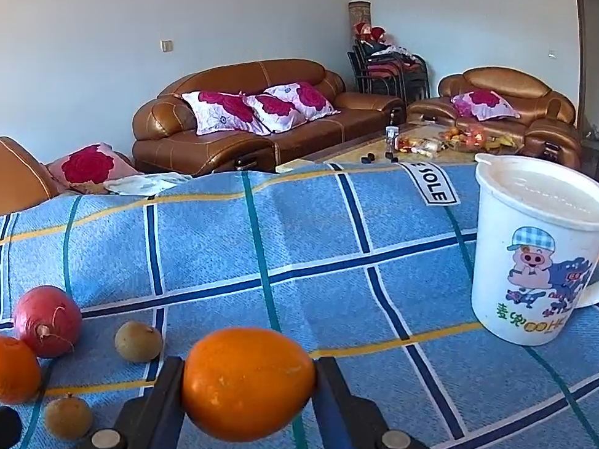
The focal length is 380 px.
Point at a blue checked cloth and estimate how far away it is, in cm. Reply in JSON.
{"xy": [367, 269], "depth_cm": 26.4}
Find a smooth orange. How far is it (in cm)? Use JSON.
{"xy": [248, 380], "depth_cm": 9.9}
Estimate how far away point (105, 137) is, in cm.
234.8
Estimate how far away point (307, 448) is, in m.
0.162
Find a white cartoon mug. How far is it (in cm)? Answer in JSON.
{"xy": [548, 219], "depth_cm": 14.0}
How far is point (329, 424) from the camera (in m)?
0.089
